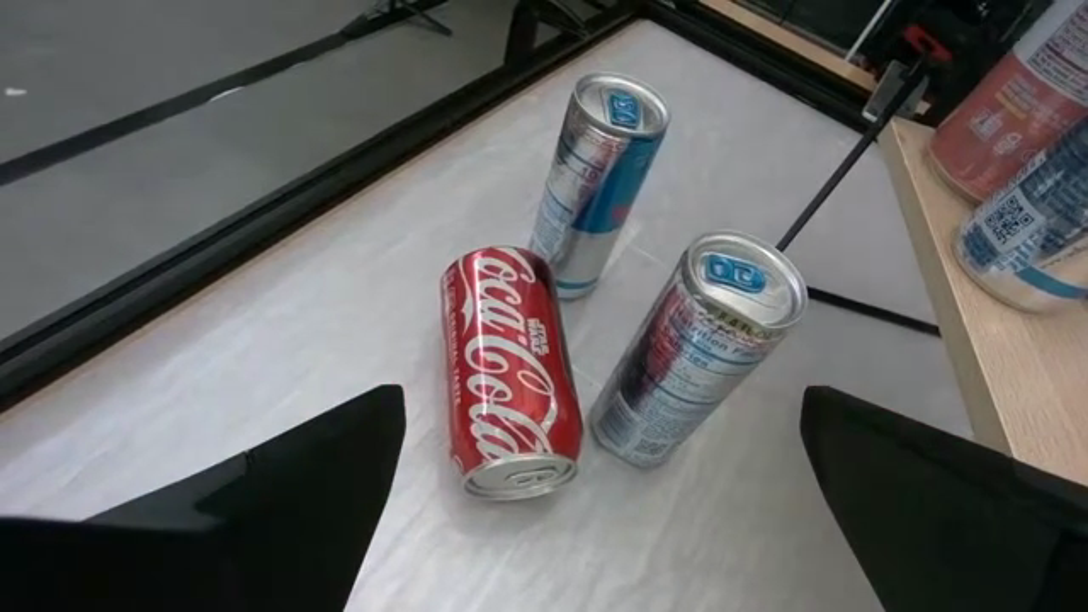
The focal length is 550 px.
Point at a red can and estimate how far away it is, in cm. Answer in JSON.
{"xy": [515, 415], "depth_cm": 23.9}
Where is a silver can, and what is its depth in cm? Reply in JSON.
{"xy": [731, 303], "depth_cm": 21.3}
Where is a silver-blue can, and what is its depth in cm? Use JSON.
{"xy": [1022, 240], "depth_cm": 21.9}
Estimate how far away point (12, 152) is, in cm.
137.4
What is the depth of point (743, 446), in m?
0.336
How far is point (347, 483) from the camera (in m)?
0.083
